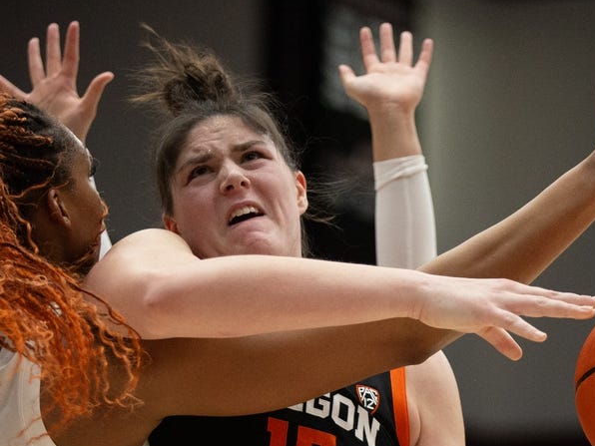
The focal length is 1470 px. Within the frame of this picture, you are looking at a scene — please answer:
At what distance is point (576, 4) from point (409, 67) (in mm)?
10308

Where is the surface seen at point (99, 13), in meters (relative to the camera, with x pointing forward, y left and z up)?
(12.86, 1.73, 1.83)

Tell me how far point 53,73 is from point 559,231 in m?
1.61

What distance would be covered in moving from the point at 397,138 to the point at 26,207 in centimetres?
122

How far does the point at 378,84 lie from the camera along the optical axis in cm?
356

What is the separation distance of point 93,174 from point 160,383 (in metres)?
0.54

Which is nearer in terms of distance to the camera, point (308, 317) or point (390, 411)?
point (308, 317)

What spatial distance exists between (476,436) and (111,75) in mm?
9761

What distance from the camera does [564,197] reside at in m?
2.61

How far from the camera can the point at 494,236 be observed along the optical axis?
255cm

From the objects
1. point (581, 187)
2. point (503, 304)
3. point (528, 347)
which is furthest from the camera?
point (528, 347)

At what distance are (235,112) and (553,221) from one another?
0.89 meters

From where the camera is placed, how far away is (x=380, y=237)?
3.49 meters

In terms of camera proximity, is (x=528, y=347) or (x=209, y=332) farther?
(x=528, y=347)

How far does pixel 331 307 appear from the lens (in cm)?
226

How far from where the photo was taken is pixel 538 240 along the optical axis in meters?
2.55

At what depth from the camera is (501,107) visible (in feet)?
45.4

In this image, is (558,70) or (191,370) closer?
(191,370)

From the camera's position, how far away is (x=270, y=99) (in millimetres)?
3520

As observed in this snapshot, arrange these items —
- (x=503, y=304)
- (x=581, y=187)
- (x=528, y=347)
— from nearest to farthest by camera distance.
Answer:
(x=503, y=304)
(x=581, y=187)
(x=528, y=347)

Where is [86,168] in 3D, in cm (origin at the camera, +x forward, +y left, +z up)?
(270, 39, 10)

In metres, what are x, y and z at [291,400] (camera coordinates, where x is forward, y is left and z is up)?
(2.49, 0.01, -0.30)

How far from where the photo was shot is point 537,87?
542 inches
